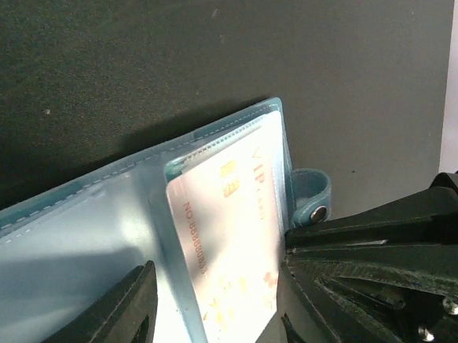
Operator: Would a small move of the gripper to the camera's right take it farther from the snap strap at pixel 310,198?
Robot: No.
Operator: Dragging both straight at the camera, does the sleeve at pixel 81,228 reach it before the snap strap at pixel 310,198?
Robot: Yes.
Operator: If you cut out the sleeve at pixel 81,228 and the snap strap at pixel 310,198 and pasted them in a row reversing their left-to-right order, which would be leftmost, the snap strap at pixel 310,198 or the sleeve at pixel 81,228?
Robot: The snap strap.
Operator: Shove the VIP card at pixel 229,236 away from the sleeve at pixel 81,228: does it go right or left in this picture?
Robot: Right.
Operator: Which of the snap strap at pixel 310,198 or the sleeve at pixel 81,228 could a straight wire from the camera reach only using the longer length?
Robot: The snap strap.
